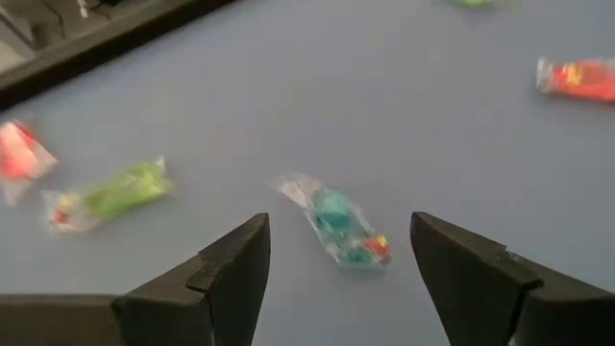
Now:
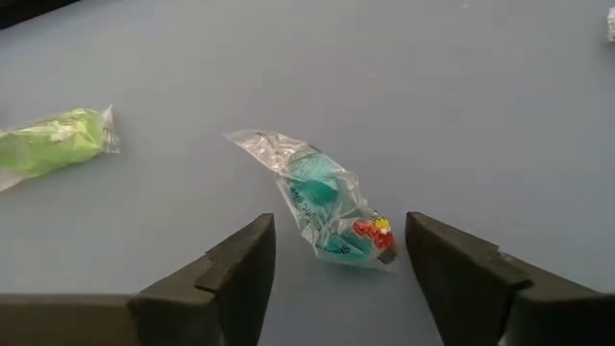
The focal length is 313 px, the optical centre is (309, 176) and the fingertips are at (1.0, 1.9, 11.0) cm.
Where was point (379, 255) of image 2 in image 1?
[381, 260]
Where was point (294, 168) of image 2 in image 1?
[317, 203]
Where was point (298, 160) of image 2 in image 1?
[319, 197]
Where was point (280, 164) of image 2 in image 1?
[308, 202]
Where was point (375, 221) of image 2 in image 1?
[376, 237]
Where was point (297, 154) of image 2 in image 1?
[317, 191]
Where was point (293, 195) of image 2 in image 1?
[318, 222]
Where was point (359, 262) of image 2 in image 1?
[366, 265]
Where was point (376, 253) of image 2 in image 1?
[378, 259]
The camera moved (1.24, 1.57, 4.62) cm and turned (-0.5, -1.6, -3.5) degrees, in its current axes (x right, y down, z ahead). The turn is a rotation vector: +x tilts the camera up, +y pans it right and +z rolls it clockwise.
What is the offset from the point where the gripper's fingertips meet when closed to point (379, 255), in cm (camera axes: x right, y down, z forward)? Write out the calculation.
Same point in image 1: (381, 260)
Lens distortion: small
Corrected for the turn = (381, 260) rotated by (0.5, 1.6, 3.5) degrees = (385, 262)
Shift in y = 262 - 255 = 7 px, too small to triangulate
Estimated depth ≈ 9.5 cm
Right of the camera = (x - centre x) · depth / focal length = (379 - 309) · 9.5 / 313 = 2.1 cm
Down from the camera = (y - centre y) · depth / focal length = (255 - 176) · 9.5 / 313 = 2.4 cm
From the fingertips = (right, down, depth) - fingertips = (2.1, 2.4, 9.5) - (1.0, 1.9, 11.0) = (1.1, 0.5, -1.5) cm
Is that point where the fingertips would close? yes
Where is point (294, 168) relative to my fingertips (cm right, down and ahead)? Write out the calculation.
Same point in image 1: (317, 203)
Lens distortion: small
Corrected for the turn = (317, 203) rotated by (0.5, 1.6, 3.5) degrees = (324, 201)
Shift in y = 201 - 168 = 33 px
Pixels from centre = 201 - 176 = 25 px
Depth = (focal length · move down - pixels from centre · move ahead) / shift = (313 · 1.57 - 25 · 4.62) / 33 = (491.41 - 115.5) / 33 = 375.91 / 33 = 11.4 cm
Right of the camera = (x - centre x) · depth / focal length = (294 - 309) · 11.4 / 313 = -0.5 cm
Down from the camera = (y - centre y) · depth / focal length = (168 - 176) · 11.4 / 313 = -0.3 cm
From the fingertips = (right, down, depth) - fingertips = (-0.5, -0.3, 11.4) - (1.0, 1.9, 11.0) = (-1.5, -2.2, 0.4) cm
Is that point where the fingertips would close? no
